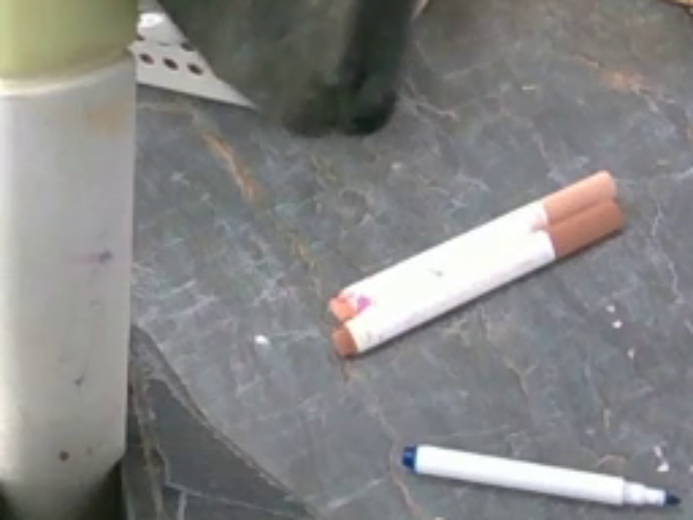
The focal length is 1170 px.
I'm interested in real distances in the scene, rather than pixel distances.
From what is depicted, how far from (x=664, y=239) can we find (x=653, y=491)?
0.113 m

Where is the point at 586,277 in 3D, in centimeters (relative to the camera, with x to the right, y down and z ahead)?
(8.7, 0.6, 47.9)

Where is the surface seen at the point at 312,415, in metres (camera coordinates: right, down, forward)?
(-0.015, 0.058, 0.452)

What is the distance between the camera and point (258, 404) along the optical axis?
1.500ft

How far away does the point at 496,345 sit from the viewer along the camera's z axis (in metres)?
0.463

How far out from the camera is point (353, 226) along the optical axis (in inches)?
20.15

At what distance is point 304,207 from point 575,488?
17.3 cm

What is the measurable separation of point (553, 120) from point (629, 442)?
163mm

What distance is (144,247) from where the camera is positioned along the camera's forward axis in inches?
20.47

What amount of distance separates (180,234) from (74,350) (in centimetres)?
43.6

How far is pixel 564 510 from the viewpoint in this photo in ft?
1.366

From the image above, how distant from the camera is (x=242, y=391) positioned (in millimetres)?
463

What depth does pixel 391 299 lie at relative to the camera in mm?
469

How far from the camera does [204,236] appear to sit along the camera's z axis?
0.520 meters

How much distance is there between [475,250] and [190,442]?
0.383m

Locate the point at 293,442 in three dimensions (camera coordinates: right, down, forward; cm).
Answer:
(-2.1, 6.8, 44.4)

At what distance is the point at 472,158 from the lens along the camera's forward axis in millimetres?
530

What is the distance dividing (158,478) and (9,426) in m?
0.013
